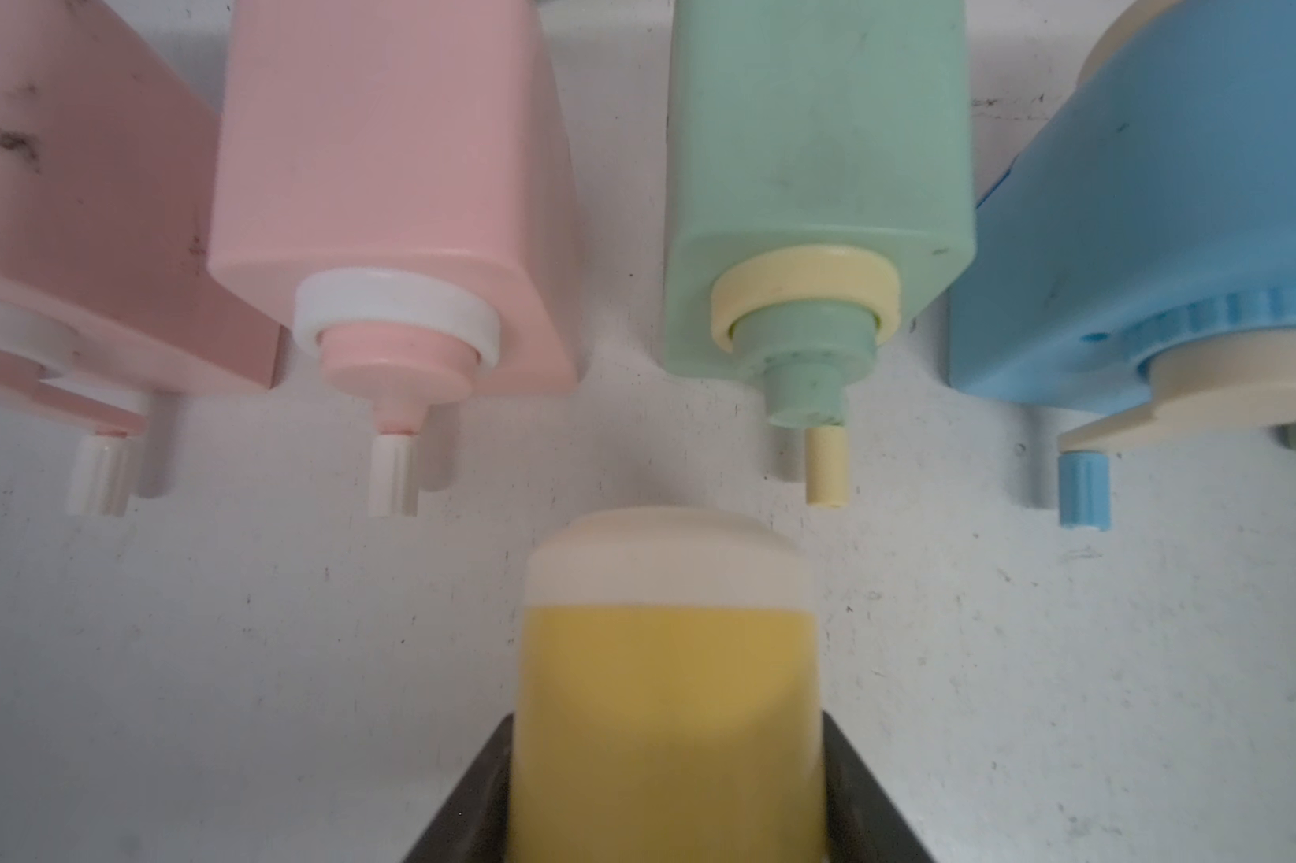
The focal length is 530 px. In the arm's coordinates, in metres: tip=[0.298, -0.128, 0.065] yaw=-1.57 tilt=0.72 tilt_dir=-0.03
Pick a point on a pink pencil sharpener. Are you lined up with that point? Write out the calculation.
Pink pencil sharpener: at (396, 201)
Where the gripper would land, going straight down: (638, 723)
Gap right in the image ~ -0.040 m
Gap up in the image ~ 0.080 m
Image right, in the arm's axes = (cos(yaw), sin(yaw)) = (cos(-1.57), sin(-1.57)) = (0.001, -1.000)
Image up, in the arm's axes = (-sin(yaw), cos(yaw)) = (1.000, 0.001)
Move = gap right * image right + gap up * image up = -0.040 * (0.001, -1.000) + 0.080 * (1.000, 0.001) = (0.080, 0.040) m
Target = tip + move = (0.298, -0.128) + (0.080, 0.040) = (0.378, -0.088) m
Length of the move = sqrt(0.080**2 + 0.040**2) = 0.089 m
Lined up (within 0.02 m)? 0.089 >= 0.02, so no
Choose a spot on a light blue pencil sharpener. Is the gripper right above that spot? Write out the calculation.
Light blue pencil sharpener: at (1153, 294)
Where the gripper would land, going straight down: (638, 723)
Gap right in the image ~ 0.096 m
Gap up in the image ~ 0.072 m
Image right, in the arm's axes = (cos(yaw), sin(yaw)) = (cos(-1.57), sin(-1.57)) = (0.001, -1.000)
Image up, in the arm's axes = (-sin(yaw), cos(yaw)) = (1.000, 0.001)
Move = gap right * image right + gap up * image up = 0.096 * (0.001, -1.000) + 0.072 * (1.000, 0.001) = (0.072, -0.096) m
Target = tip + move = (0.298, -0.128) + (0.072, -0.096) = (0.370, -0.224) m
Length of the move = sqrt(0.072**2 + (-0.096)**2) = 0.120 m
Lined up (within 0.02 m)? 0.120 >= 0.02, so no
